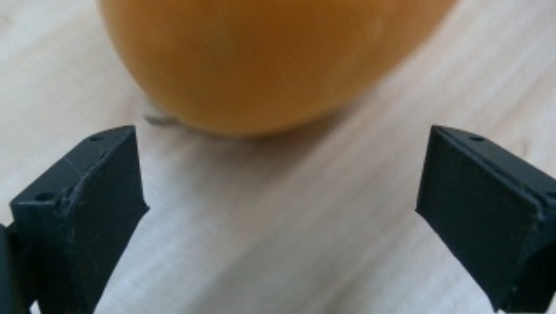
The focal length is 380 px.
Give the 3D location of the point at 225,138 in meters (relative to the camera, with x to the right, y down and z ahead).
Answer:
(-0.023, -0.008, 0.166)

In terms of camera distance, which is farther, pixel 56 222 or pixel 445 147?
pixel 445 147

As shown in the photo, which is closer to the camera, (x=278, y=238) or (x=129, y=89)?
(x=278, y=238)

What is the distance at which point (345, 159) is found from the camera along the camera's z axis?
0.162 m

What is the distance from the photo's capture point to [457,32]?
0.670 ft

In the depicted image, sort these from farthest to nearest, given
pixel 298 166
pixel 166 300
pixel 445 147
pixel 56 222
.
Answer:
pixel 298 166, pixel 166 300, pixel 445 147, pixel 56 222

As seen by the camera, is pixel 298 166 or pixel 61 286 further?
pixel 298 166

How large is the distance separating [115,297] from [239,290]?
1.71 inches

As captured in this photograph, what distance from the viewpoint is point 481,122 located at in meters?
0.175

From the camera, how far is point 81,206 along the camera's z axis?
7.2 cm

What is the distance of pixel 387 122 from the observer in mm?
172

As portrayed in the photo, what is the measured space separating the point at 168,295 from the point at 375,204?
0.085 meters

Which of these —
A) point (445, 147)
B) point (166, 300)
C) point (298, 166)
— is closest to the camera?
point (445, 147)

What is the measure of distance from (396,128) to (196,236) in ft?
0.322

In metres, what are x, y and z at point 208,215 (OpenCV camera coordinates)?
(-0.027, 0.023, 0.146)

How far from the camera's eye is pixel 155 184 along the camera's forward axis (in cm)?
15.2

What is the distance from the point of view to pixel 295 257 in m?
0.138

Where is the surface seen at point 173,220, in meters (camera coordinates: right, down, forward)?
(-0.041, 0.025, 0.144)

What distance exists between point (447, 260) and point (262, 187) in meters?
0.074

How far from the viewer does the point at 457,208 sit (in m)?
0.093

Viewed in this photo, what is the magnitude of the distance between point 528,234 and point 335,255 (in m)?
0.074

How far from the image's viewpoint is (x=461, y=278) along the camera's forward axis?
13.7 centimetres

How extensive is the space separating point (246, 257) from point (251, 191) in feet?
0.089
